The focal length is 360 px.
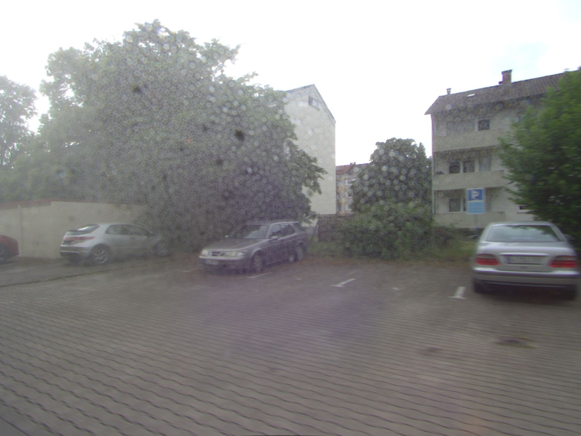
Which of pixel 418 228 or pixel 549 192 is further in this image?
pixel 418 228

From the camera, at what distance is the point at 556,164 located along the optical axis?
36.7 ft

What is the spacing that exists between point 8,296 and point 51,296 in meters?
0.89

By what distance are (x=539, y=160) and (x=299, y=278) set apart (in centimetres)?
708

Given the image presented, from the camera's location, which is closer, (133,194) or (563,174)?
(563,174)

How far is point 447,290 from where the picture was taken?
7691mm

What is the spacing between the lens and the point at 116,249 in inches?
503

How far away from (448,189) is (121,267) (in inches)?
909

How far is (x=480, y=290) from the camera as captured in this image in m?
7.21

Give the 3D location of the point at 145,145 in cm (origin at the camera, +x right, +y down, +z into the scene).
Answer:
(-633, -305, 1547)

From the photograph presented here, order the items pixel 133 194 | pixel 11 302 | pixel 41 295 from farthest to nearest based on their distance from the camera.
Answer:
pixel 133 194 → pixel 41 295 → pixel 11 302

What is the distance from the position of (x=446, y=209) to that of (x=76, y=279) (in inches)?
1016

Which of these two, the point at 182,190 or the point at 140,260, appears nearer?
the point at 140,260

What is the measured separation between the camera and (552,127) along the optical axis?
984cm

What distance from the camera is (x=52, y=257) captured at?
14.1 m

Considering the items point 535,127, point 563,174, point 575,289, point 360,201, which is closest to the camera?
point 575,289

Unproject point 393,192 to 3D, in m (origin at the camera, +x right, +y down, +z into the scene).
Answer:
(15.21, -3.67, 53.25)

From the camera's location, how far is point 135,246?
1342 centimetres

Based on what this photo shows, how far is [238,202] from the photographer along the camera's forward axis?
49.3 ft

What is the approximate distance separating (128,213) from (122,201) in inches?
23.3

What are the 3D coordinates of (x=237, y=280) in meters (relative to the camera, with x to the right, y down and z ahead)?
(-1.37, 1.53, 9.04)

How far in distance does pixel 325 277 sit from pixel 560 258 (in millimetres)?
4999

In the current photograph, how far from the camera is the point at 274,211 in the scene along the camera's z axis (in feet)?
58.1
